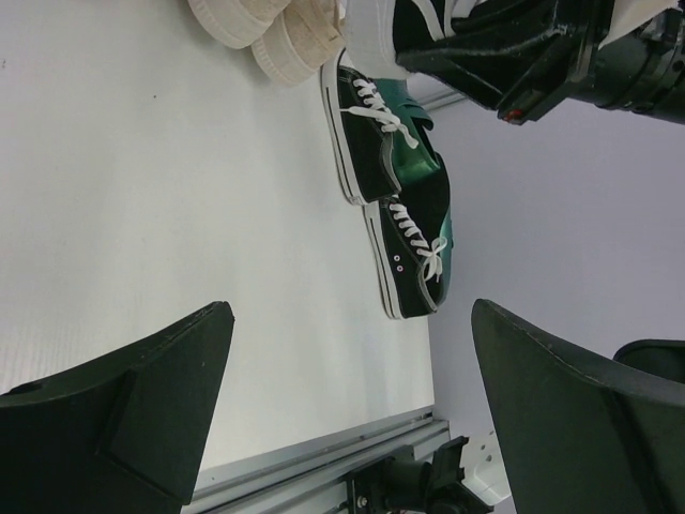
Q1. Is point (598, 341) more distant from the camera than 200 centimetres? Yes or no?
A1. no

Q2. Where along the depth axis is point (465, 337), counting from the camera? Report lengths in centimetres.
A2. 87.5 centimetres, roughly.

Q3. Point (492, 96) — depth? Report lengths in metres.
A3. That's 0.293 metres.

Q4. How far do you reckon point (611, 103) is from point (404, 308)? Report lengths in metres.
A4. roughly 0.469 metres

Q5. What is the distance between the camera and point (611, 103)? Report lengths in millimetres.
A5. Looks like 255 millimetres.

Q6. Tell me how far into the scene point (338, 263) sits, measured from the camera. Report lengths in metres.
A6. It's 0.586 metres away.

